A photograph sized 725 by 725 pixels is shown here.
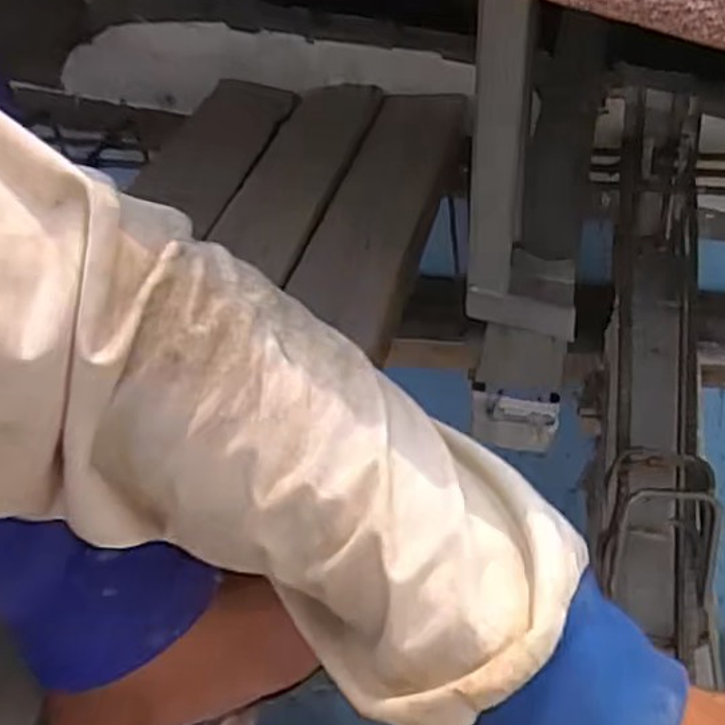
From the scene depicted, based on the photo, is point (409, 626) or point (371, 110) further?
point (371, 110)

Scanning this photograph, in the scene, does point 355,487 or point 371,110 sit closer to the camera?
point 355,487

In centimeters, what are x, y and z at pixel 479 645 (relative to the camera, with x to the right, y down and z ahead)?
(4.1, 9.2, 27.7)

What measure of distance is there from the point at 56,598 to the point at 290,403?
213mm

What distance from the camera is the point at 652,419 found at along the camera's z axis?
863mm

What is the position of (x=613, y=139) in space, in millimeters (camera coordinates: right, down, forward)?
(332, -296, 974)

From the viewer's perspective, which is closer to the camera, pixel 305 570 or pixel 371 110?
pixel 305 570

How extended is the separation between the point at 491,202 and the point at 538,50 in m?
0.441

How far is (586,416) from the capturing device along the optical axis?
1.136 meters

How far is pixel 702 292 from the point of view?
44.63 inches

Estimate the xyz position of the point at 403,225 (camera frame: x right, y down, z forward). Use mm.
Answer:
(44, -146, 826)

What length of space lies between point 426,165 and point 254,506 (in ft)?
2.095

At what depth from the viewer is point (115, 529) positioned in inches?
13.14

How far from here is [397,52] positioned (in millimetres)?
1012

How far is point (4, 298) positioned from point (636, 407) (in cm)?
74.8

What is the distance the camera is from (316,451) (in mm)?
294

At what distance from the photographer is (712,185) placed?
0.885 meters

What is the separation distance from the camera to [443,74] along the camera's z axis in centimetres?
101.1

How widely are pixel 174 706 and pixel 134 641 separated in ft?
0.211

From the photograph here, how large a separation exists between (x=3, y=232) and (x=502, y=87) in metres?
0.435

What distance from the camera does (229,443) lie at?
294 millimetres
